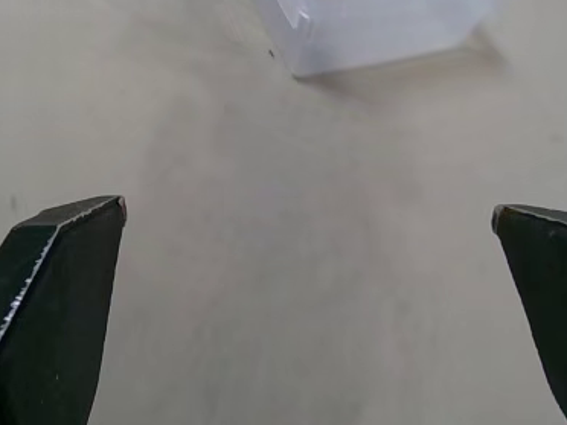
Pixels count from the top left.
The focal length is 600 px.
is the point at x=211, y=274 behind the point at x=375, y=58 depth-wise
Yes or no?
No.

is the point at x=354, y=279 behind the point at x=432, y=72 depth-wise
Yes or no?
No.

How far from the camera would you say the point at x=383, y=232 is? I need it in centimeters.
23.0 cm.

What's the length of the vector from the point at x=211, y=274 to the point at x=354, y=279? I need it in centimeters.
5.1 cm.

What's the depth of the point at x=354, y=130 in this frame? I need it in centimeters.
25.3 cm.

